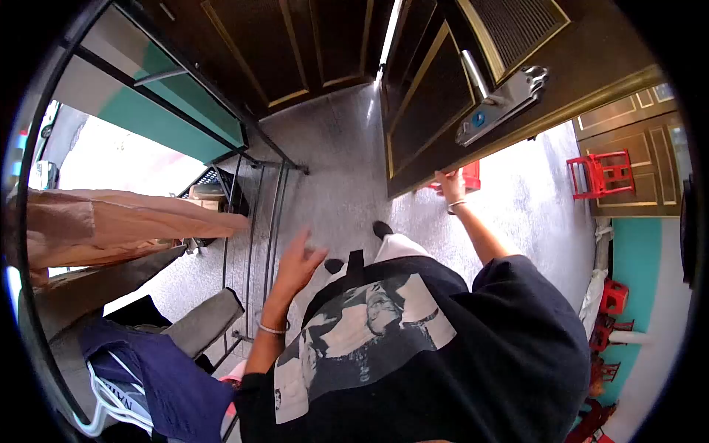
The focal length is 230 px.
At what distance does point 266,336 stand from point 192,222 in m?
0.342

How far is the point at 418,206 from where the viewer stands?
1385 mm

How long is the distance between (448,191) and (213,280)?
1546mm

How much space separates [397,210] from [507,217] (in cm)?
89.0

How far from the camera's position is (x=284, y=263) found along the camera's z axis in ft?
1.248

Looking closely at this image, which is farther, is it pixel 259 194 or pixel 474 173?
pixel 259 194

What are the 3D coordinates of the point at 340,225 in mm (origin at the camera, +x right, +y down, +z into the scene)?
(-81, -39, 1385)

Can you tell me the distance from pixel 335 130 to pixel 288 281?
1.188 metres

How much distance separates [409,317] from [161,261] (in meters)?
0.844

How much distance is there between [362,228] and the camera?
1.387 metres

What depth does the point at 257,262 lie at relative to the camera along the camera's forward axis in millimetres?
1337

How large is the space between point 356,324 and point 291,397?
0.123 m

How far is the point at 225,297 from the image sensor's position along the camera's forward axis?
28.90 inches

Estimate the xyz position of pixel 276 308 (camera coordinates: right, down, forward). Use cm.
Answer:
(-12.7, 12.5, 34.1)

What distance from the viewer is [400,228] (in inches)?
55.34

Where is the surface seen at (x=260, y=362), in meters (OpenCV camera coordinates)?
(-0.162, 0.226, 0.322)

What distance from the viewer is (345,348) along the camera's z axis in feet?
0.739

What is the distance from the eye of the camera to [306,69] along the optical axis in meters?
1.019

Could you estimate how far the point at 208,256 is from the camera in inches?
52.75
